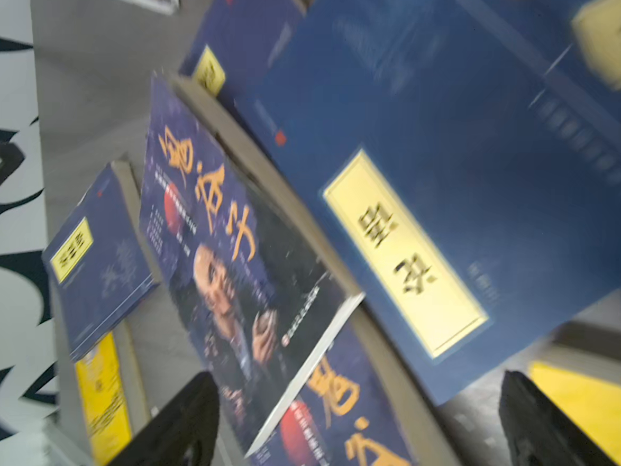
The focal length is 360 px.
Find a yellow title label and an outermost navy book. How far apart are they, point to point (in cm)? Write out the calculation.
Yellow title label: at (443, 313), depth ≈ 15.6 cm
Outermost navy book: at (260, 300), depth ≈ 21.9 cm
Difference in the image plane ≈ 9.8 cm
Depth difference = 21.9 − 15.6 = 6.3 cm
Total distance = √(difference in the image plane² + depth difference²) = √(9.8² + 6.3²) = 11.7 cm
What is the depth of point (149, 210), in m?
0.31
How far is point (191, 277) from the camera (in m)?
0.28
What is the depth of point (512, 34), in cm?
13.8
